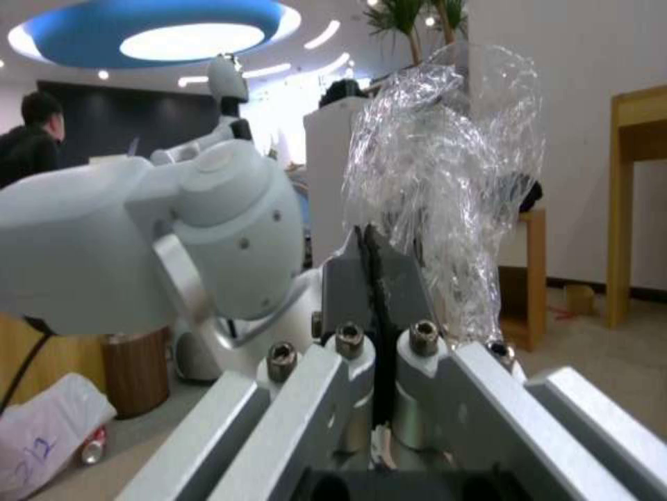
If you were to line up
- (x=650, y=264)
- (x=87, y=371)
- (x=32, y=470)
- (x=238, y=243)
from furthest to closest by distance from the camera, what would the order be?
(x=650, y=264)
(x=87, y=371)
(x=32, y=470)
(x=238, y=243)

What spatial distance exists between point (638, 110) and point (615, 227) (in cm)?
38.9

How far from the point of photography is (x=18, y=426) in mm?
953

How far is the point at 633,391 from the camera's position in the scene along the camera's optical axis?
1.100m

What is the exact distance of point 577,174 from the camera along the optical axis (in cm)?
195.9

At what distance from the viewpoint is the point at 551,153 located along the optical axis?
6.670ft

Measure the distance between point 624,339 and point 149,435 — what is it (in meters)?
1.903

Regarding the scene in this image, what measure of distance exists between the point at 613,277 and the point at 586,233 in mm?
455

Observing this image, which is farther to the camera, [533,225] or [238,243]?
[533,225]

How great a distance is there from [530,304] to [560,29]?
4.221 ft

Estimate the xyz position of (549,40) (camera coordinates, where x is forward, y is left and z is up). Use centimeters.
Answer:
(194.8, -124.3, 91.0)

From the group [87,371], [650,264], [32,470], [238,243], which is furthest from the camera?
[650,264]

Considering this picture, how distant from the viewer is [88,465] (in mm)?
1046

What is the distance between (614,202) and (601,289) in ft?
1.760

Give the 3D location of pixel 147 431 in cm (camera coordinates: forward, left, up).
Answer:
(119.7, 67.5, -49.1)

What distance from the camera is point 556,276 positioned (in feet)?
6.870

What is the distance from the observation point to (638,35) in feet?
5.545

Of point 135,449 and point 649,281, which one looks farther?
point 649,281

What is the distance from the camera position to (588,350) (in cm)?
136.3

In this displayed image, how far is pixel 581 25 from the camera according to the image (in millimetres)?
1833

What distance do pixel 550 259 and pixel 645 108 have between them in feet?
2.777

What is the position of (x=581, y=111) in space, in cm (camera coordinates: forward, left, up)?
(189.9, -139.4, 58.5)

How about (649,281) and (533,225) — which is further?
(649,281)
